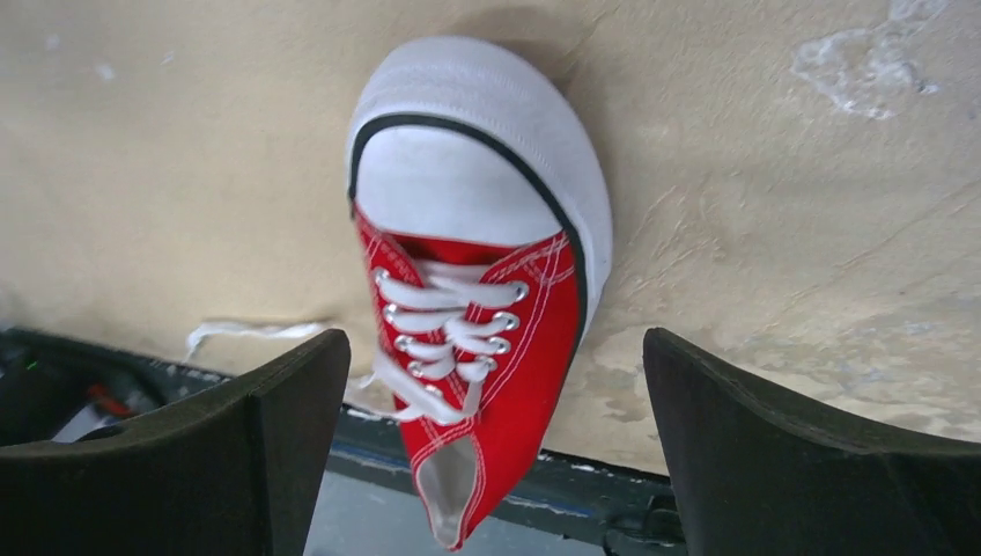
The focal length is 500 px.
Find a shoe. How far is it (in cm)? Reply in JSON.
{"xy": [478, 188], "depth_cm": 13.9}
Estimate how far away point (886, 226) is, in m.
0.160
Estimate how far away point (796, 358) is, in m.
0.211
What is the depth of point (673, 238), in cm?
18.6
